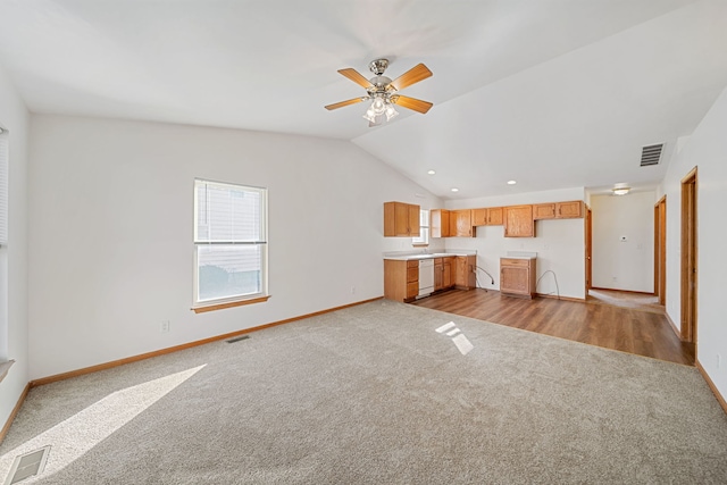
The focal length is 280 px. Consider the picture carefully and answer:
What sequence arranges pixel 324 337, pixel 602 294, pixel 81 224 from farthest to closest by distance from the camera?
pixel 602 294 → pixel 324 337 → pixel 81 224

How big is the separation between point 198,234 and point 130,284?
880 millimetres

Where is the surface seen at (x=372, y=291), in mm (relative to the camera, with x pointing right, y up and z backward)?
(179, -1025, -5875)

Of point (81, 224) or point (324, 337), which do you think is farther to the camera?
point (324, 337)

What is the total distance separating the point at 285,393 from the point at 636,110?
4.99 meters

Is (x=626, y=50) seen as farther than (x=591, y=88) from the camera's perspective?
No

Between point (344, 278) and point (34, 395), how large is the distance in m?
3.86

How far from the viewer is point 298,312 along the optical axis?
4594 millimetres

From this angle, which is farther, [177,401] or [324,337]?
[324,337]

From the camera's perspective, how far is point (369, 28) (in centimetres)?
205

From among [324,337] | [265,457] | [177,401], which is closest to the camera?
[265,457]

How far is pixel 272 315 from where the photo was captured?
4.28m

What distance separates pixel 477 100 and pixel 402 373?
3496 millimetres

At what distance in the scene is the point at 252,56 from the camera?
7.06 feet

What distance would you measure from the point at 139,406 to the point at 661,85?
573 centimetres

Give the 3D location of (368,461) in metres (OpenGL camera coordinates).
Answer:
(0.03, -1.32, -1.68)

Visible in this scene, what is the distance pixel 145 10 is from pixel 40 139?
2.09 meters

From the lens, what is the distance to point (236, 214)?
3959mm

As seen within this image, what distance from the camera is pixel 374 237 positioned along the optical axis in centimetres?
593

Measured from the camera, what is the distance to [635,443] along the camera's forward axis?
1809 mm

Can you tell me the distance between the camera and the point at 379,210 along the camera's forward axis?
6.07 meters

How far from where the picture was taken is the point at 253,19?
1782mm

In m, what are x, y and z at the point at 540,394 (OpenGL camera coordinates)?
(1.50, -1.30, -2.38)
